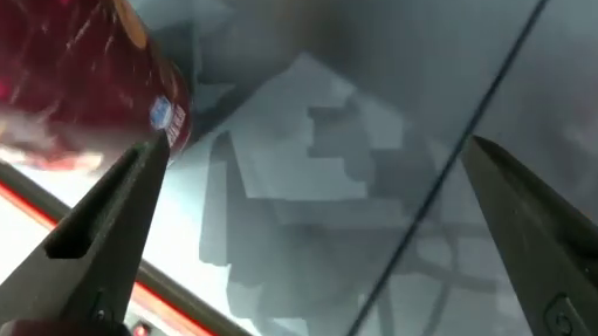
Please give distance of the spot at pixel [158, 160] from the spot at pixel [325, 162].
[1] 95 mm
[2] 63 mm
1
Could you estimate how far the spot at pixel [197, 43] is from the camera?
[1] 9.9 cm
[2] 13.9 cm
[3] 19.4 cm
3
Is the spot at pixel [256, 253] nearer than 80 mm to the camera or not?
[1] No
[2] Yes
1
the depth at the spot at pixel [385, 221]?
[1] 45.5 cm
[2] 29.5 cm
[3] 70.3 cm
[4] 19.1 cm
4
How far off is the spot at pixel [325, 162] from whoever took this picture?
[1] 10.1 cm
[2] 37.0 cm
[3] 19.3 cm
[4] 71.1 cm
3
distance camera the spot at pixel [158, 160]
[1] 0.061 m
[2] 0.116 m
2
